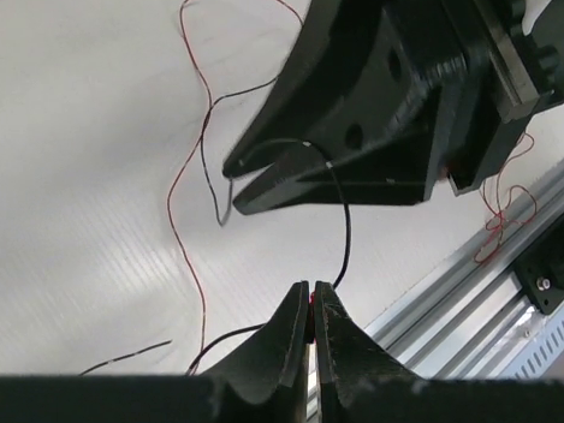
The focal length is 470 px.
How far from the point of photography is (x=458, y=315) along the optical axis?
43.5 cm

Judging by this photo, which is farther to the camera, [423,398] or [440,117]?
[440,117]

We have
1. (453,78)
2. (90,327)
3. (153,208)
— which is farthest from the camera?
(153,208)

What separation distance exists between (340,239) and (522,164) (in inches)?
9.49

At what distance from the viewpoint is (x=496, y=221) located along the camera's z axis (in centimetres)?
46.8

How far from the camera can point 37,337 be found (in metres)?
0.311

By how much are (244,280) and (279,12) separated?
8.97 inches

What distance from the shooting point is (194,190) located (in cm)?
36.1

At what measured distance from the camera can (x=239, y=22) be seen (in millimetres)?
393

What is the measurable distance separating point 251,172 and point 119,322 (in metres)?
0.191

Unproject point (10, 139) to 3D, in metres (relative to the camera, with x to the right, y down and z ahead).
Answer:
(-0.181, -0.047, 0.322)

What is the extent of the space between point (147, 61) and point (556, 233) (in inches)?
17.05

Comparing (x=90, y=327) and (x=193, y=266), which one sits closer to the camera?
(x=90, y=327)

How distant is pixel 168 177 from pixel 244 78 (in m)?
0.103

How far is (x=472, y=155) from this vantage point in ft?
0.511

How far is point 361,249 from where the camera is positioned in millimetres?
405

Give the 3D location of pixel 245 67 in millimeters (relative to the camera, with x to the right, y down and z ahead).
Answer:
(-31, -116, 389)

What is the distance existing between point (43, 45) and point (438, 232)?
1.160ft

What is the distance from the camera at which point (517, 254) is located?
1.541 feet

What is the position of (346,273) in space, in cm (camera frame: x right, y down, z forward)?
(5.3, 5.4, 39.7)

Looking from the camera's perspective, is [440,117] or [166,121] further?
[166,121]

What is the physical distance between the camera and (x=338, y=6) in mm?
137

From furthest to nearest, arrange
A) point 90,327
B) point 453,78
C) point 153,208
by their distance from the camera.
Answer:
1. point 153,208
2. point 90,327
3. point 453,78
